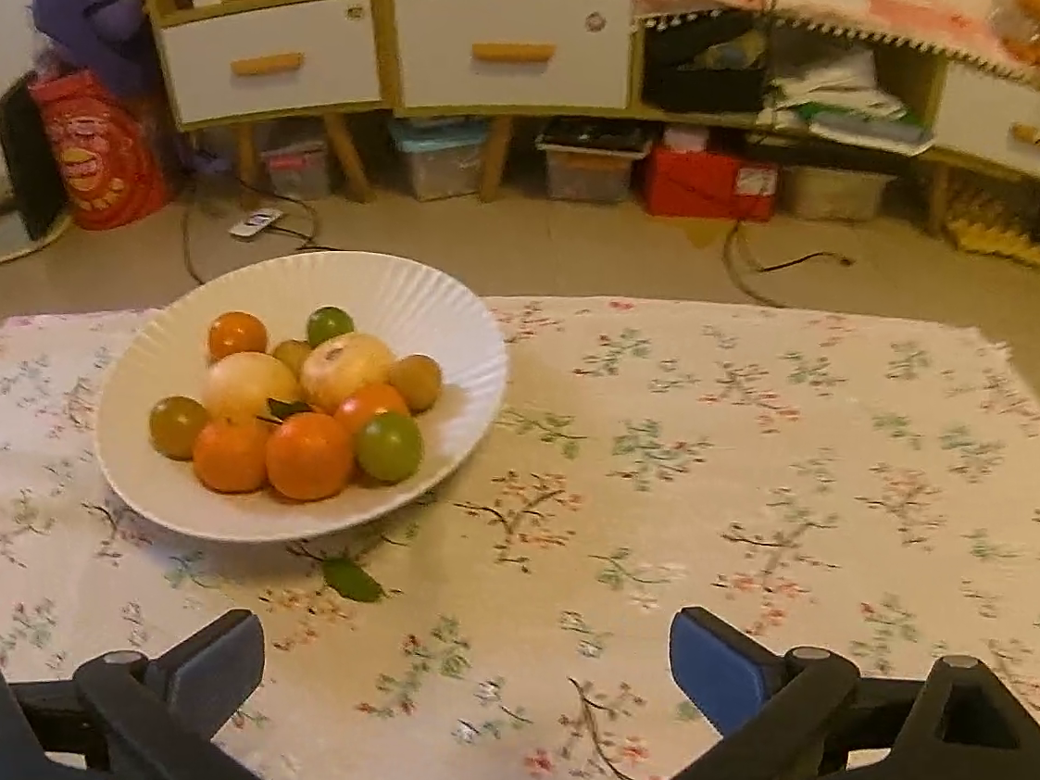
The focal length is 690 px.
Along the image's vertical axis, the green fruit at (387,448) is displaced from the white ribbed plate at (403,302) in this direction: down.
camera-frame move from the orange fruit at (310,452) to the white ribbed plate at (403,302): 2.9 cm to the right, 8.4 cm up and 9.7 cm forward
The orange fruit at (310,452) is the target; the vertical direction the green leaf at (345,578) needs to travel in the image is up.
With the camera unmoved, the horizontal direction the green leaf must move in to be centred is right.
